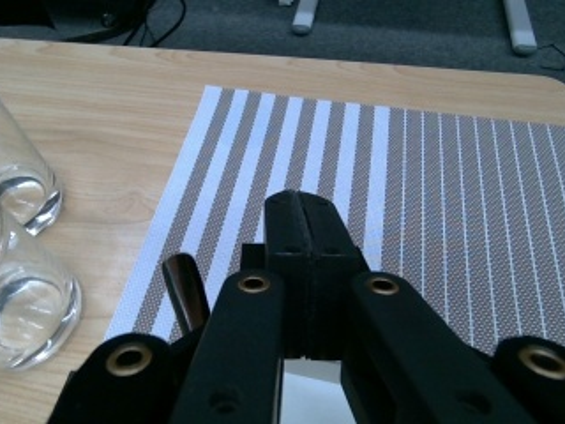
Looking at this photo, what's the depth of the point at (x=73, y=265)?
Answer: 23.8 centimetres
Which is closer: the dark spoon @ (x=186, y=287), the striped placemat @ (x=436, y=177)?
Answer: the dark spoon
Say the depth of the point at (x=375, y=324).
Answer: 6.4 centimetres
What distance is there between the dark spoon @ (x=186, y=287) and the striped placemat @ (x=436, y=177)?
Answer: 22.5 centimetres
